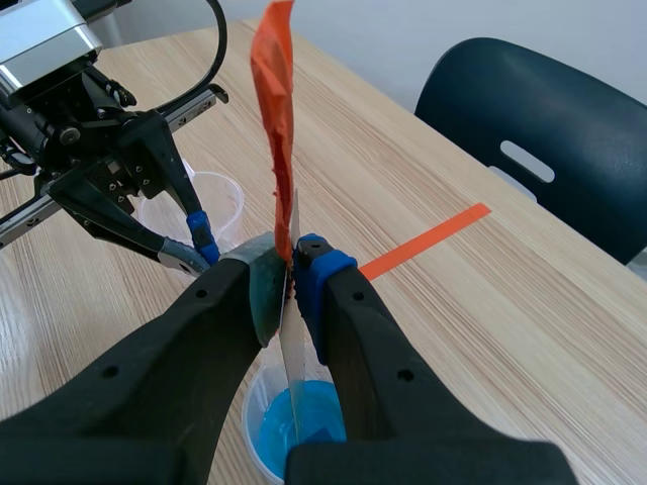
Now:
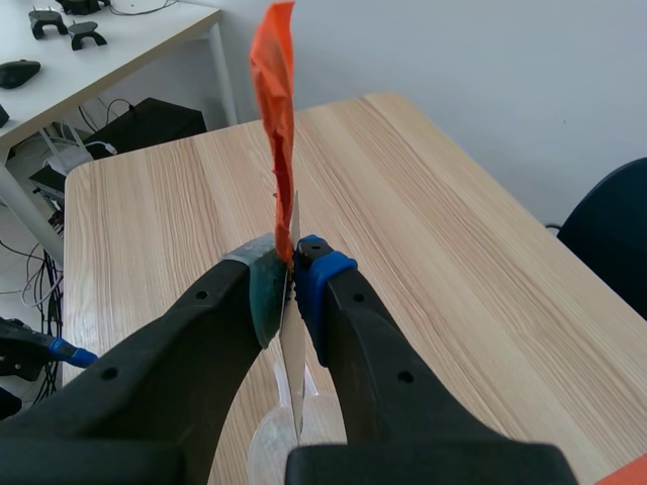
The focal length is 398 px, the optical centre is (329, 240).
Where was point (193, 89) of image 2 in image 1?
hidden
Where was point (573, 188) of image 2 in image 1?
hidden
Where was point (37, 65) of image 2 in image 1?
out of view
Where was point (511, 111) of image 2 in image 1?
[380, 42]
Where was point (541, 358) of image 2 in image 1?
[387, 178]
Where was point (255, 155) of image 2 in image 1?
[145, 67]
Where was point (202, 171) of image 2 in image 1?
hidden
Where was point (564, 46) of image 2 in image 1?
out of view
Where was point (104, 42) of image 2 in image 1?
out of view
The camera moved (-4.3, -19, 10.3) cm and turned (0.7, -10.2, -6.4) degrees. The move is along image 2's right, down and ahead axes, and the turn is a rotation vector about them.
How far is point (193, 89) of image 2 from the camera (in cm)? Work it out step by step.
In image 1: hidden, so can't triangulate
Estimated depth ≈ 127.7 cm
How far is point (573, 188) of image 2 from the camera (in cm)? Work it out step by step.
In image 1: hidden, so can't triangulate
Estimated depth ≈ 94.9 cm
